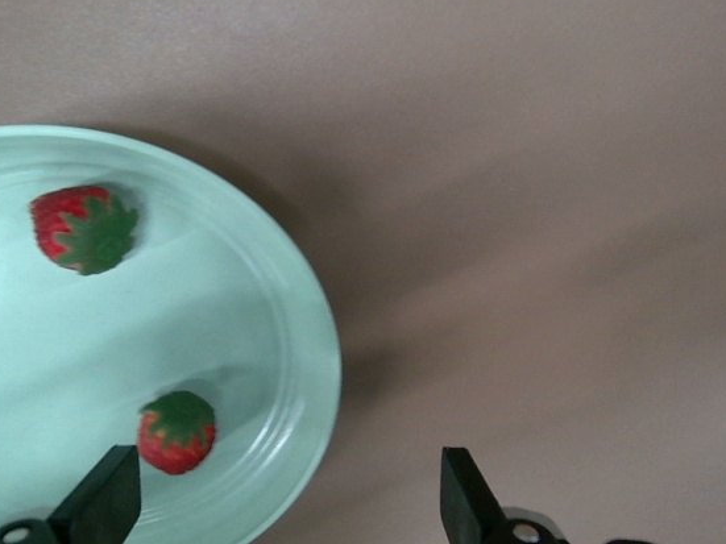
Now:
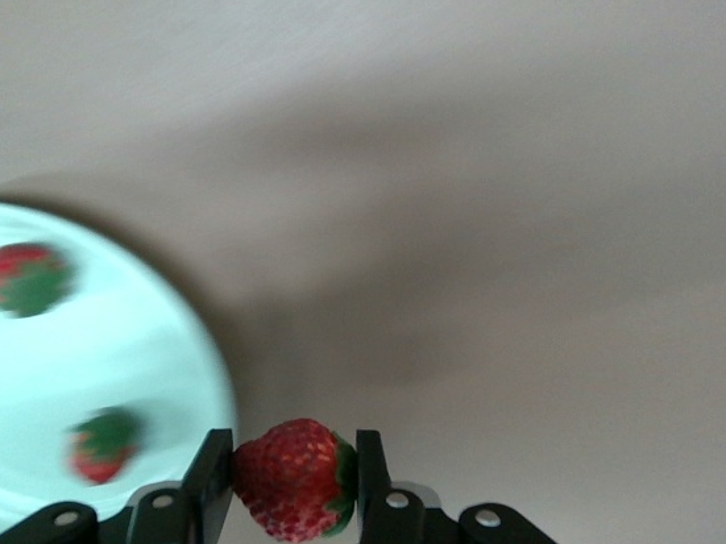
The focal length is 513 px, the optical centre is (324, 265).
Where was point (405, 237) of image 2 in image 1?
[496, 142]
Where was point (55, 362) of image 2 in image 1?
[111, 337]
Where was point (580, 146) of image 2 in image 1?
[659, 29]
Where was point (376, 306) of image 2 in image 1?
[469, 222]
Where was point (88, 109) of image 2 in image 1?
[144, 14]
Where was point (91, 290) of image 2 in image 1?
[156, 238]
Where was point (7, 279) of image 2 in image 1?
[67, 224]
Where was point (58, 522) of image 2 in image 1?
on the gripper
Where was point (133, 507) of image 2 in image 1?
on the gripper
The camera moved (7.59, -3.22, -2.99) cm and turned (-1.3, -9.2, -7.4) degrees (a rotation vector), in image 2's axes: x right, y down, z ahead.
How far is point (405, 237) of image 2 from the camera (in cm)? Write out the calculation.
In image 1: (496, 142)
Lens distortion: small
Corrected for the turn = (496, 142) rotated by (1.3, 9.2, 7.4) degrees = (612, 151)
Disparity in x = 612 - 405 = 207 px
Pixels from centre = 612 - 324 = 288 px
Depth = (focal length · move right - pixels from centre · move ahead) / disparity = (513 · 7.59 - 288 · (-2.99)) / 207 = (3893.67 - (-861.12)) / 207 = 4754.79 / 207 = 23.0 cm
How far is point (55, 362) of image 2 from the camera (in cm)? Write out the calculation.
In image 1: (111, 337)
Lens distortion: small
Corrected for the turn = (111, 337) rotated by (1.3, 9.2, 7.4) degrees = (196, 300)
Disparity in x = 196 - 55 = 141 px
Pixels from centre = 196 - 324 = -128 px
Depth = (focal length · move right - pixels from centre · move ahead) / disparity = (513 · 7.59 - (-128) · (-2.99)) / 141 = (3893.67 - 382.72) / 141 = 3510.95 / 141 = 24.9 cm
